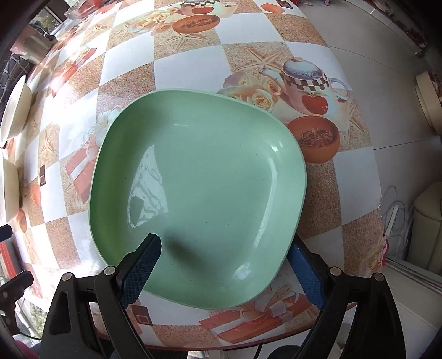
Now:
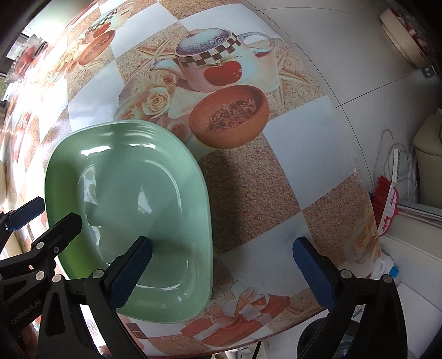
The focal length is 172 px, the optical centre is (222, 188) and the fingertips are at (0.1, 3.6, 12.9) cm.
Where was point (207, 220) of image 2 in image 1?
[298, 214]
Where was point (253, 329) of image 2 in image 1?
[273, 326]
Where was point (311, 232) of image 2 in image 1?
[343, 245]
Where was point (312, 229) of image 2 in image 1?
[344, 243]
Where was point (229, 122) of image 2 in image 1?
[313, 143]
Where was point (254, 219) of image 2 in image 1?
[311, 223]
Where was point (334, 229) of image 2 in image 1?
[357, 247]
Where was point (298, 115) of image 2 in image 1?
[355, 155]
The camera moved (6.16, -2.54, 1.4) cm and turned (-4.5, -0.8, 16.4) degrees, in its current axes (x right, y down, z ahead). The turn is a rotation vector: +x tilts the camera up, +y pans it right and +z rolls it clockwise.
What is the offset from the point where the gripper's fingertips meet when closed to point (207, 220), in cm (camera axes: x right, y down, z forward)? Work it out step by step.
In image 1: (298, 214)
Lens distortion: small
Without the rotation = (298, 214) rotated by (4.5, 0.8, -16.4) degrees = (303, 178)
Shift in x = 303 - 207 = 96 px
Pixels from centre = 303 - 222 = 81 px
Depth = (focal length * move right - pixels from centre * move ahead) / shift = (172 * 6.16 - 81 * 1.4) / 96 = (1059.52 - 113.4) / 96 = 946.12 / 96 = 9.9 cm
Right of the camera = (x - centre x) * depth / focal length = (207 - 222) * 9.9 / 172 = -0.9 cm
Down from the camera = (y - centre y) * depth / focal length = (220 - 188) * 9.9 / 172 = 1.8 cm
From the fingertips = (right, down, depth) - fingertips = (-0.9, 1.8, 9.9) - (0.1, 3.6, 12.9) = (-1.0, -1.8, -3.0) cm
If I closed now, would that point be between the fingertips? no
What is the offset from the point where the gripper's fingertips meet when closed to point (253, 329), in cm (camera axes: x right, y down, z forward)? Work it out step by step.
In image 1: (273, 326)
Lens distortion: too large to triangulate
Depth by eye ≈ 13.3 cm
Right of the camera ≈ 3.3 cm
Down from the camera ≈ 14.9 cm
From the fingertips = (right, down, depth) - fingertips = (3.3, 14.9, 13.3) - (0.1, 3.6, 12.9) = (3.2, 11.3, 0.4) cm
If I closed now, would that point be between the fingertips? no
